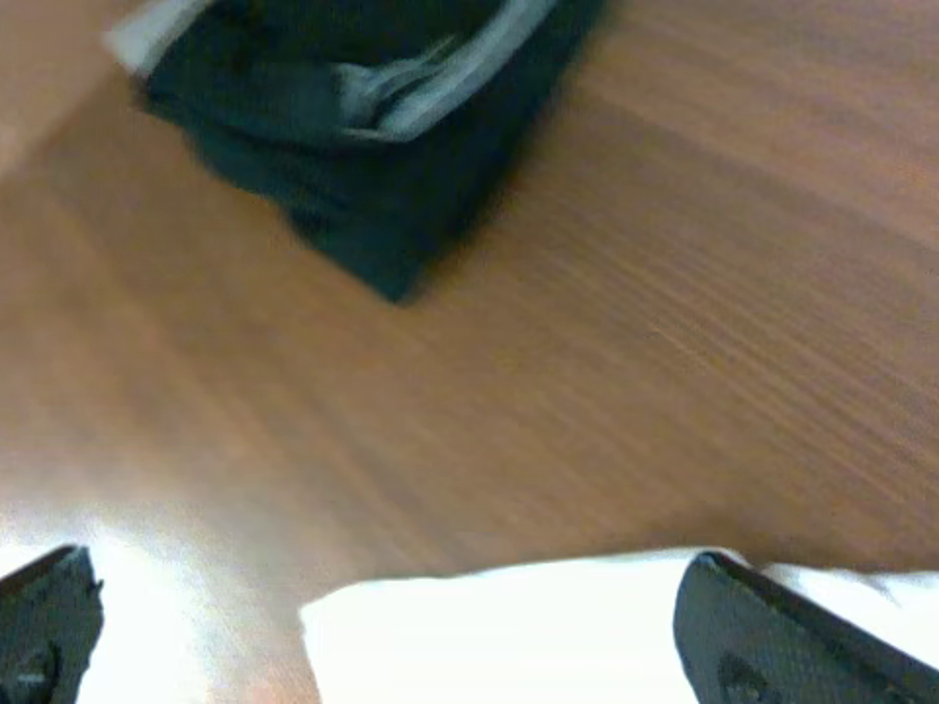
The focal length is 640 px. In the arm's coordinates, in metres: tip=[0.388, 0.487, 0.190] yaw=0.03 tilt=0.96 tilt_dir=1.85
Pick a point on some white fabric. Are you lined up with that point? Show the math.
White fabric: at (546, 632)
Spot straight below the gripper: (548, 651)
Error right in the picture ≈ 0.000 m
Error up in the picture ≈ 0.007 m
Picture right, in the arm's axes = (cos(yaw), sin(yaw)) = (cos(0.03), sin(0.03)) = (1.000, 0.030)
Picture up, in the arm's axes = (-sin(yaw), cos(yaw)) = (-0.030, 1.000)
Move = error right × picture right + error up × picture up = 0.000 × (1.000, 0.030) + 0.007 × (-0.030, 1.000) = (0.000, 0.007) m
Target = tip + move = (0.388, 0.487) + (0.000, 0.007) = (0.388, 0.494) m
Distance to move = √(0.000² + 0.007²) = 0.007 m
Lined up (within 0.02 m)? 0.007 < 0.02, so yes
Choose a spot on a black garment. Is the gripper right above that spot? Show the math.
Black garment: at (378, 188)
Spot straight below the gripper: (548, 651)
Error right in the picture ≈ -0.065 m
Error up in the picture ≈ 0.236 m
Picture right, in the arm's axes = (cos(yaw), sin(yaw)) = (cos(0.03), sin(0.03)) = (1.000, 0.030)
Picture up, in the arm's axes = (-sin(yaw), cos(yaw)) = (-0.030, 1.000)
Move = error right × picture right + error up × picture up = -0.065 × (1.000, 0.030) + 0.236 × (-0.030, 1.000) = (-0.072, 0.234) m
Target = tip + move = (0.388, 0.487) + (-0.072, 0.234) = (0.316, 0.721) m
Distance to move = √((-0.072)² + 0.234²) = 0.245 m
Lined up (within 0.02 m)? 0.245 ≥ 0.02, so no
